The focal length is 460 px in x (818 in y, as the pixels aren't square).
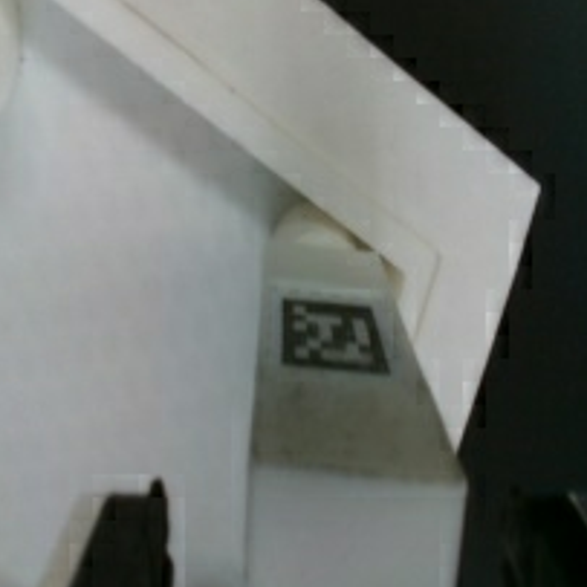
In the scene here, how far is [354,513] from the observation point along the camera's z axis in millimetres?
61

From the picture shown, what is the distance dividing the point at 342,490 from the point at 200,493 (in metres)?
0.118

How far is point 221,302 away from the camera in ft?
0.511

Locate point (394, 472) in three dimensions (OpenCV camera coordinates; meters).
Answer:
(0.014, 0.014, 0.062)

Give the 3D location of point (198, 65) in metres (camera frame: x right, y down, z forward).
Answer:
(-0.024, -0.033, 0.117)

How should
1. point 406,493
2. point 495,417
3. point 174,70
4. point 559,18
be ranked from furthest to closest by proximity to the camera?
point 495,417, point 559,18, point 174,70, point 406,493

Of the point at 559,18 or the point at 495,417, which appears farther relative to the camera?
the point at 495,417

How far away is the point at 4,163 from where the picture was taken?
0.146 m

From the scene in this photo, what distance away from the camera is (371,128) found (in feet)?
0.392

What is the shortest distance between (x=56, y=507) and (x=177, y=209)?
0.256 ft

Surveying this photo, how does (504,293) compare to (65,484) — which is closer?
(504,293)

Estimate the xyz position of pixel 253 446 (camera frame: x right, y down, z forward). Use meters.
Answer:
(-0.006, 0.012, 0.063)

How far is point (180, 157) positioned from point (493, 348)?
0.372 feet

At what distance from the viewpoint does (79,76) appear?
5.59 inches

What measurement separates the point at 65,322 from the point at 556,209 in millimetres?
167

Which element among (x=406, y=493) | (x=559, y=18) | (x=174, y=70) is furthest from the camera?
(x=559, y=18)

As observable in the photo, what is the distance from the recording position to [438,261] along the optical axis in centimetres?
12.5

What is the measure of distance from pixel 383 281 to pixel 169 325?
8.0 centimetres

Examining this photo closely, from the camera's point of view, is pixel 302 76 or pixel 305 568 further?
pixel 302 76

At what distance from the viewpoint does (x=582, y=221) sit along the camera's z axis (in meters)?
0.153

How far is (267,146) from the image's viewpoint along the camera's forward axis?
120 millimetres

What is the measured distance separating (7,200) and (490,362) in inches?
6.48

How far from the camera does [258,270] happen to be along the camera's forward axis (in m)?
0.154
